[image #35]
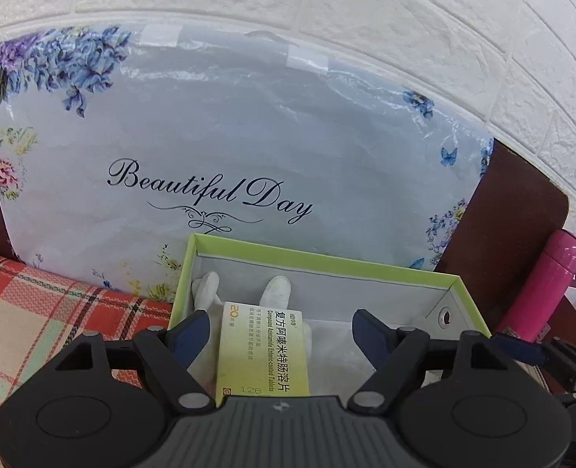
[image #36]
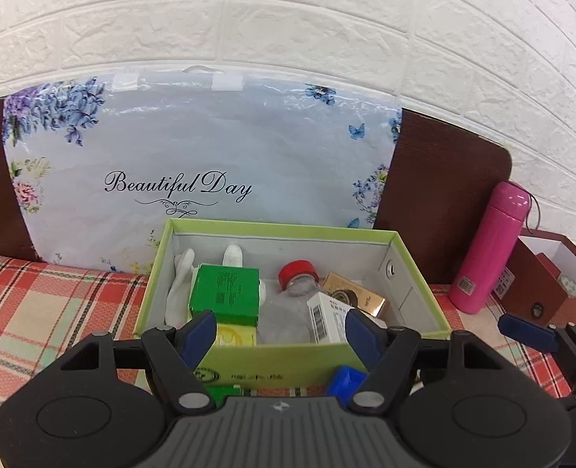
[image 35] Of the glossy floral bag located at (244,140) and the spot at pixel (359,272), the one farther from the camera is the spot at pixel (359,272).
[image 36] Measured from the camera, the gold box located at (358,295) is 0.331 metres away.
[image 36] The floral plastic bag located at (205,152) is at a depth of 0.290 metres.
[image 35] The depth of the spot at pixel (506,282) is 0.321 metres.
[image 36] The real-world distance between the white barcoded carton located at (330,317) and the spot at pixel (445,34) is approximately 0.344 metres.
